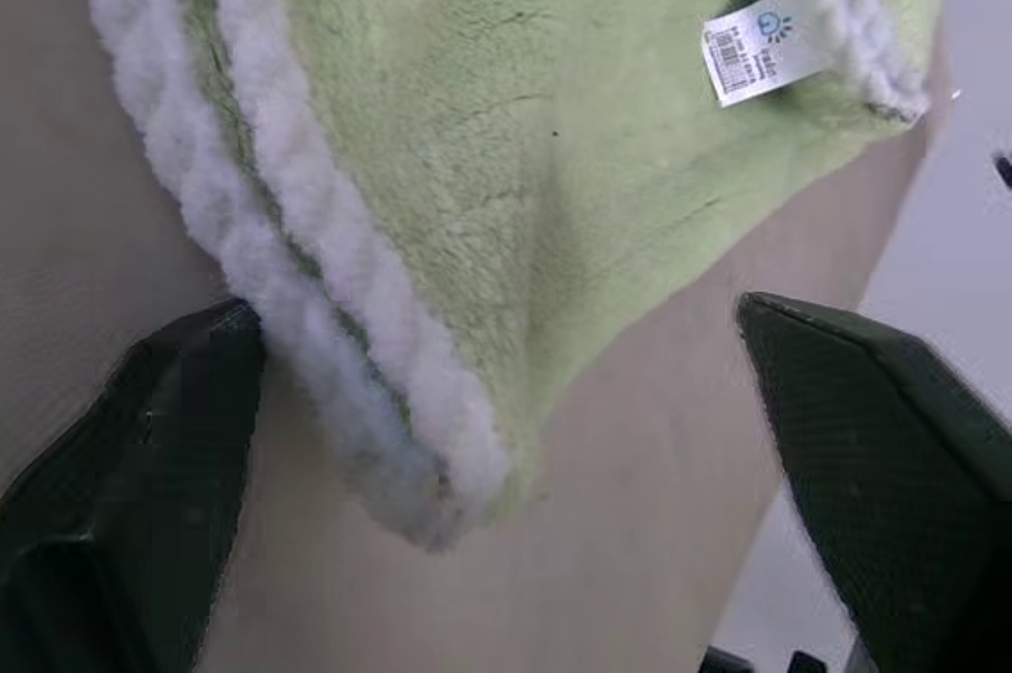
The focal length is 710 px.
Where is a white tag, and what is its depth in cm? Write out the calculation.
Location: (756, 47)
Edge pixels: (708, 67), (817, 23)
Span in pixels = sqrt((817 - 708)^2 + (67 - 23)^2) = 118 px
Actual span ≈ 3.3 cm
Distance from the camera = focal length * actual span / span in pixels = 710 * 3.3 / 118 = 19.9 cm
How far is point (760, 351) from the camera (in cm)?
9.5
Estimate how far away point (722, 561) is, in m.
0.225
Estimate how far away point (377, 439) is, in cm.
8.2
